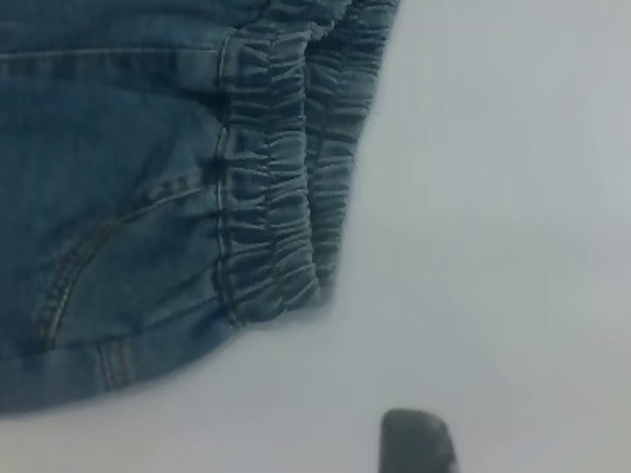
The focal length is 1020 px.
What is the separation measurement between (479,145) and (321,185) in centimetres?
8.4

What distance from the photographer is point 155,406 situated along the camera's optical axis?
461 millimetres

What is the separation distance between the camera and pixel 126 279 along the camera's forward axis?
0.480 meters

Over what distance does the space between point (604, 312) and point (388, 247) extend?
0.104 metres

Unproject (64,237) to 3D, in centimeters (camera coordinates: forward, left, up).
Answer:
(48.8, 12.0, 0.0)

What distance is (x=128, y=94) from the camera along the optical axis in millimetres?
523

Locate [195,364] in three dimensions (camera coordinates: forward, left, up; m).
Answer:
(0.470, 0.055, -0.059)

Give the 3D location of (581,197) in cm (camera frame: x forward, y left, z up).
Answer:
(50.4, -13.0, 1.9)

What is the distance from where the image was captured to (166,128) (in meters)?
0.513

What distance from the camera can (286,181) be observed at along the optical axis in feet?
1.646

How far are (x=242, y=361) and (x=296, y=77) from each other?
0.153m

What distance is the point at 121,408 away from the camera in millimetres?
461

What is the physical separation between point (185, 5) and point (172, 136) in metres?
0.081

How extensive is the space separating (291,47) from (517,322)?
0.184 m

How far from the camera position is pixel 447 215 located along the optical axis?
0.502 metres

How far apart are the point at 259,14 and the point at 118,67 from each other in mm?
81

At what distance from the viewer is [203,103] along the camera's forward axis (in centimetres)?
52.4

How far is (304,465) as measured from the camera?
446 mm
